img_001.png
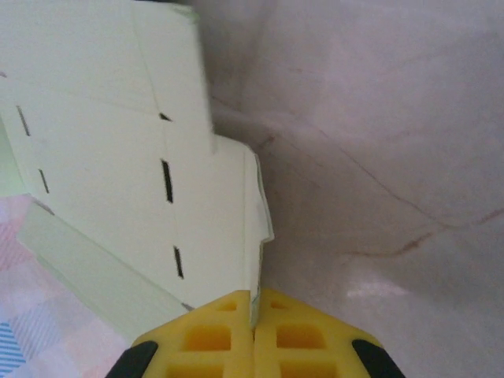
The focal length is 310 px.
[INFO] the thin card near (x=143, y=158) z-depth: 143mm.
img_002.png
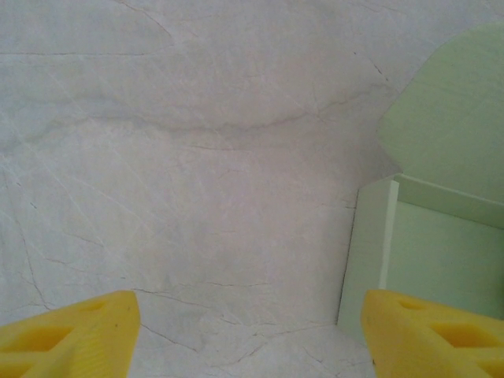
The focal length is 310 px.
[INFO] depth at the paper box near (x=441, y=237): 238mm.
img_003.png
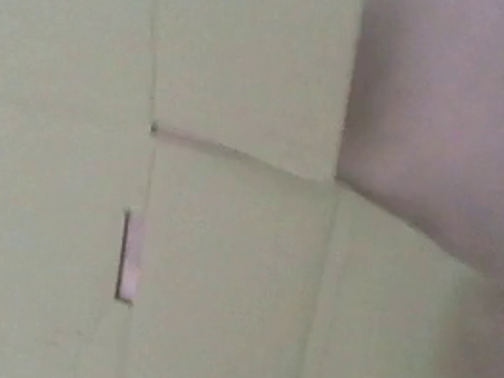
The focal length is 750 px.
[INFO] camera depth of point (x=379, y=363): 146mm.
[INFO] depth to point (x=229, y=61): 147mm.
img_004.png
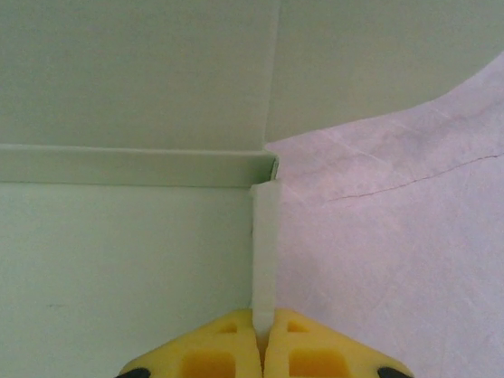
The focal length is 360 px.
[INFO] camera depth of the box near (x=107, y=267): 116mm.
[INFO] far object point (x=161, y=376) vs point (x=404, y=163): Point (x=404, y=163).
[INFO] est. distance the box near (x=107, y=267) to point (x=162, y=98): 58mm.
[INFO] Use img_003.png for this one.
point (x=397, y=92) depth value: 137mm.
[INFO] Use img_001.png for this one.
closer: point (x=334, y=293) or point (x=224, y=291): Point (x=334, y=293).
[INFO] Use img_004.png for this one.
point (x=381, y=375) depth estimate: 60mm.
